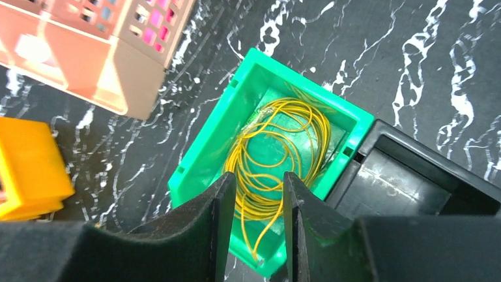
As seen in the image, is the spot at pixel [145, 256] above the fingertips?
no

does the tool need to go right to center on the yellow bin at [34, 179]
no

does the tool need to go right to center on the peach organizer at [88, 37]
no

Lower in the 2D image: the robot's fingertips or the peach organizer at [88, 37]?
the robot's fingertips

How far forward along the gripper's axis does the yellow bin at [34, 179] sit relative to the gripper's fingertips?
roughly 0.087 metres

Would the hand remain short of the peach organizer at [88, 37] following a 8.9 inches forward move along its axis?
no

